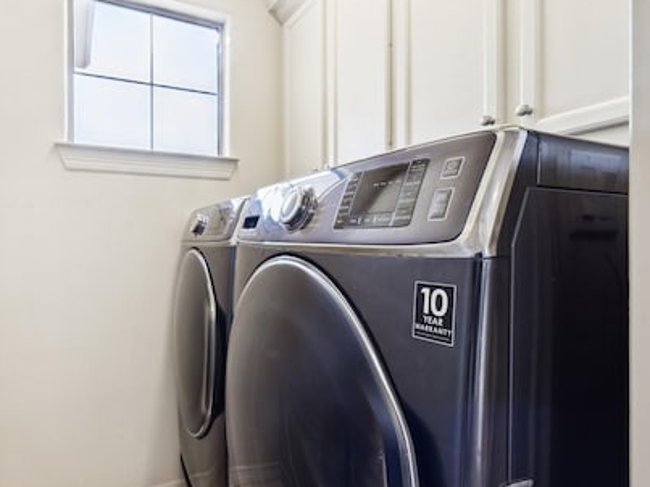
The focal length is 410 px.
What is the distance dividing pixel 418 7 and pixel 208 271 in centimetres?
95

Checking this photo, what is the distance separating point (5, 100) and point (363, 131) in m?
1.26

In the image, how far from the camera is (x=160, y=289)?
161 cm

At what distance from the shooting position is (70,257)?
144 centimetres

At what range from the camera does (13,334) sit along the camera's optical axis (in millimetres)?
1323

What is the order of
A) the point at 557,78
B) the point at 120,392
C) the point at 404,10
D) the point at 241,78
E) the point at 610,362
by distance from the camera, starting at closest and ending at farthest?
the point at 610,362 < the point at 557,78 < the point at 404,10 < the point at 120,392 < the point at 241,78

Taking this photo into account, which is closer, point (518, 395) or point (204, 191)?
point (518, 395)

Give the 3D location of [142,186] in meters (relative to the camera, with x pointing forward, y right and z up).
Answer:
(1.59, -0.74, 0.23)

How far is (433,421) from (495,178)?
252mm

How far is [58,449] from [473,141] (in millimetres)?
1701

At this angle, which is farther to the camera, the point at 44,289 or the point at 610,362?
the point at 44,289

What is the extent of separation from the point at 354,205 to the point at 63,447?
60.1 inches

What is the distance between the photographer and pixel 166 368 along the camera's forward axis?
1611mm

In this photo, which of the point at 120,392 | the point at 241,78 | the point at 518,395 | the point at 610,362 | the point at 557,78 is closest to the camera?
the point at 518,395

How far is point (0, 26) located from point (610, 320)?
1.88 meters

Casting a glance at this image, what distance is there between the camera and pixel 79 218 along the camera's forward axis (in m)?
1.46

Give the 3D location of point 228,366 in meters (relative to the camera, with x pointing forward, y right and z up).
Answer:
(0.84, -0.21, -0.26)

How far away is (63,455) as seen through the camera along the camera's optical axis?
54.9 inches

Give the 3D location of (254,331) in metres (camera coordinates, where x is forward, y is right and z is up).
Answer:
(0.71, -0.13, -0.15)

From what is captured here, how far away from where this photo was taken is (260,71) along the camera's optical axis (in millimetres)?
1887

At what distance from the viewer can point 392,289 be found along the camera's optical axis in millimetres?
486

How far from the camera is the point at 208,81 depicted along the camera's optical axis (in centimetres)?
184

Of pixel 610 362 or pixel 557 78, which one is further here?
pixel 557 78
